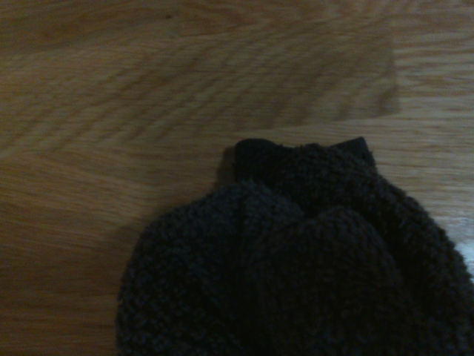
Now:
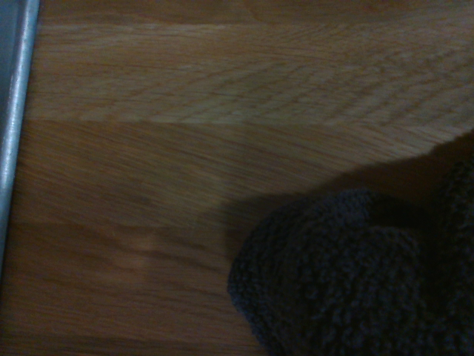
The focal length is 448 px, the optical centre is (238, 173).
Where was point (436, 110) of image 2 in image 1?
[103, 131]
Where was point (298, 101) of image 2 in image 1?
out of view
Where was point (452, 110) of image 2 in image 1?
[117, 129]
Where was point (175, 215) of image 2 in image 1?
out of view
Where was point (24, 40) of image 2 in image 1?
out of view
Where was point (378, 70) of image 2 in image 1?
[46, 96]
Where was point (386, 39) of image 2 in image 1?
[53, 66]
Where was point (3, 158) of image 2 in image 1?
out of view
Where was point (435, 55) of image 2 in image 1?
[101, 76]
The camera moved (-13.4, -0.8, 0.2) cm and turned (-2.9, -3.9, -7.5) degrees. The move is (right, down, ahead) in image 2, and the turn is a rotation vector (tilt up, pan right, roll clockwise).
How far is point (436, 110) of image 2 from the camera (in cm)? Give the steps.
In image 1: (103, 131)
Lens distortion: small
Without the rotation = (103, 131) rotated by (2.9, 3.9, 7.5) degrees = (143, 94)
Shift in x = 143 - 436 = -293 px
Pixels from centre = 143 - 238 = -95 px
Depth = (focal length * move right - pixels from centre * move ahead) / shift = (448 * (-13.4) - (-95) * 0.2) / (-293) = (-6003.2 - (-19)) / (-293) = -5984.2 / (-293) = 20.4 cm
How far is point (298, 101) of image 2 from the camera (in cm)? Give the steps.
In image 1: out of view, so can't triangulate
Depth: about 21.2 cm
